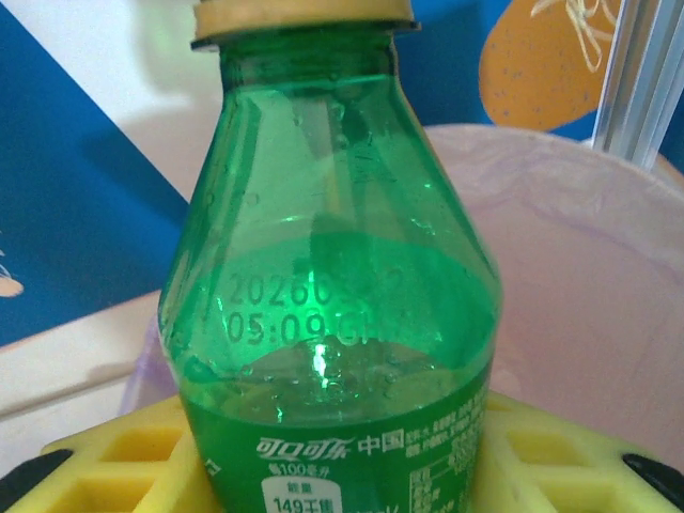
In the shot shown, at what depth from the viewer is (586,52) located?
1.068 feet

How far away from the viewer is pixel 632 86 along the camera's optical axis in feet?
1.104

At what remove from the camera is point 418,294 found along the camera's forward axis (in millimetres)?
57

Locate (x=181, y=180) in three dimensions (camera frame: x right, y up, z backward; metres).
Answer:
(-0.136, 0.065, -0.358)

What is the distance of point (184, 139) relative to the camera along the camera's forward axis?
1.073 feet

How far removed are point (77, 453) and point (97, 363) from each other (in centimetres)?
60.1

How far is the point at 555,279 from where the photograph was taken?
0.251 meters

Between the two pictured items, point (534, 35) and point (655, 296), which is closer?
point (655, 296)

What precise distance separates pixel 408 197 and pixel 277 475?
4.1 centimetres

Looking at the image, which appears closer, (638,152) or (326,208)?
(326,208)

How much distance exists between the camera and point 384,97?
6.1 cm

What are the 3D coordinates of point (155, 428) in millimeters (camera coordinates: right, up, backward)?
(-32, -30, -72)

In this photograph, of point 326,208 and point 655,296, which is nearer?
point 326,208

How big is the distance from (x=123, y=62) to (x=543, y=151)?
263 mm

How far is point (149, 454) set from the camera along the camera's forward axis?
7.3cm

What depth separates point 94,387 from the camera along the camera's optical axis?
1.953 ft

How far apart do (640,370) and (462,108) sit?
0.232 metres

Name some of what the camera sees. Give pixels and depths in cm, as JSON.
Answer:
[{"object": "green translucent plastic bottle", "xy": [331, 267], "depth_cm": 5.5}]
